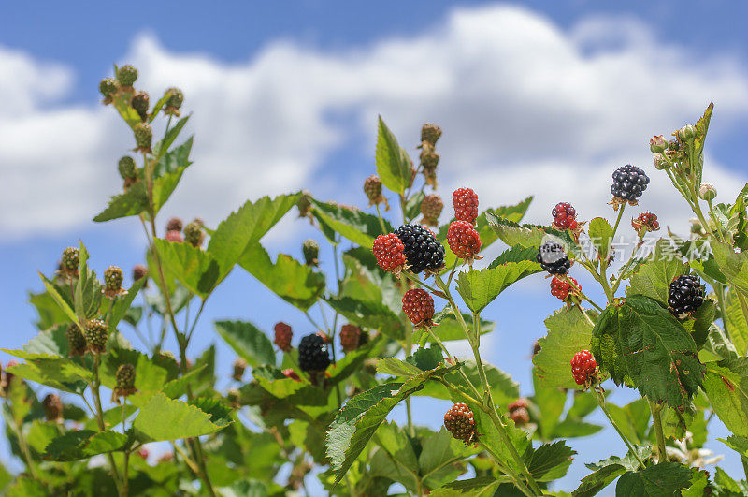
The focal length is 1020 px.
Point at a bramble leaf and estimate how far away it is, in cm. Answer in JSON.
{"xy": [648, 350], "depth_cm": 44.9}
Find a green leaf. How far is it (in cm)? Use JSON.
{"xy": [367, 418], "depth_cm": 43.6}
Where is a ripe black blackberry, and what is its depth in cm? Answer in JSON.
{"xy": [421, 248], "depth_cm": 45.2}
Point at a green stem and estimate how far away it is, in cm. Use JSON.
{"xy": [615, 425], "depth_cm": 47.0}
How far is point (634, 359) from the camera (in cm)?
45.0
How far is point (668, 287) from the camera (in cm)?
46.6
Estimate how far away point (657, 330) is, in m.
0.45
